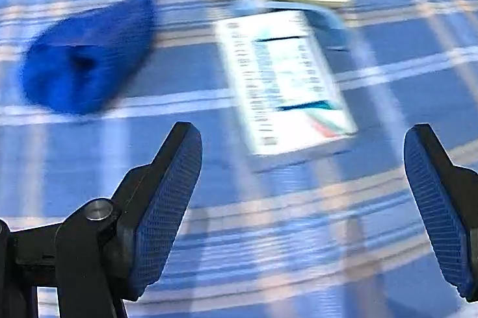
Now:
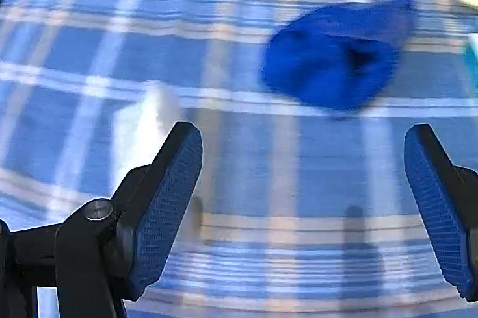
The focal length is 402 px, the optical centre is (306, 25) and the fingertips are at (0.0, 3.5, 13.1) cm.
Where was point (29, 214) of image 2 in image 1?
out of view
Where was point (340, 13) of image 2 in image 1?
[74, 22]
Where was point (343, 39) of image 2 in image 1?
[67, 48]
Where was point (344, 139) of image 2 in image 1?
[85, 142]
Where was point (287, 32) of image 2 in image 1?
[35, 47]
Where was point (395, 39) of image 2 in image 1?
[119, 40]
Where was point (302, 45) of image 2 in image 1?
[43, 58]
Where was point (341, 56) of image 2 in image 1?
[66, 64]
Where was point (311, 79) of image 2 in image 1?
[50, 89]
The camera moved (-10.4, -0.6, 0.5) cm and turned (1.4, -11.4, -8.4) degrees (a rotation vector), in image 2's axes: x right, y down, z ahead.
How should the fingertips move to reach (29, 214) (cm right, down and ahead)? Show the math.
Same point in image 1: out of view, so can't triangulate
Estimated depth ≈ 13.9 cm
Right of the camera ≈ -12.9 cm
Down from the camera ≈ 8.8 cm
From the fingertips = (right, down, depth) - fingertips = (-12.9, 8.8, 13.9) - (0.0, 3.5, 13.1) = (-12.9, 5.3, 0.8) cm
Between the fingers? no
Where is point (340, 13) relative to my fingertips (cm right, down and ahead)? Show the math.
Same point in image 1: (74, 22)
Lens distortion: too large to triangulate
Estimated depth ≈ 21.4 cm
Right of the camera = (x - centre x) × depth / focal length = (340 - 306) × 21.4 / 402 = 1.8 cm
Down from the camera = (y - centre y) × depth / focal length = (13 - 25) × 21.4 / 402 = -0.6 cm
From the fingertips = (right, down, depth) - fingertips = (1.8, -0.6, 21.4) - (0.0, 3.5, 13.1) = (1.8, -4.1, 8.3) cm
Between the fingers? no
